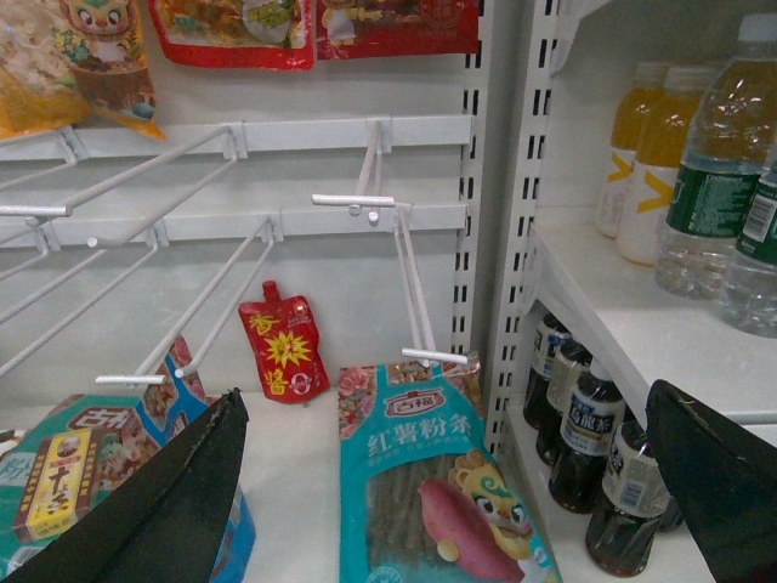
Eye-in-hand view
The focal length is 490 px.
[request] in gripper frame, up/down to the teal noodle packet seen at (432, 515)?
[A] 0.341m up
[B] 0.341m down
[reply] [B] 0.341m down
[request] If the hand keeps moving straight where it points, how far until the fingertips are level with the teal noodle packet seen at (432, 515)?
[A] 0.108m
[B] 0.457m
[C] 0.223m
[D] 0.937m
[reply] [C] 0.223m
